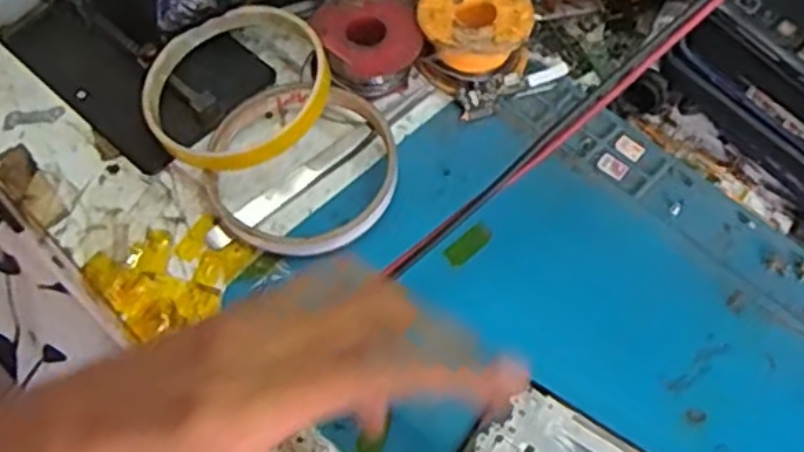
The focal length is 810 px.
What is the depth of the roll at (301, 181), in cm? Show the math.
Endpoints: (204, 182), (397, 182)
Physical size ≈ 8.4 cm
Size in pixels = 397 - 204 = 193 px
Depth = focal length × physical size / size in pixels = 810 × 8.4 / 193 = 35.3 cm
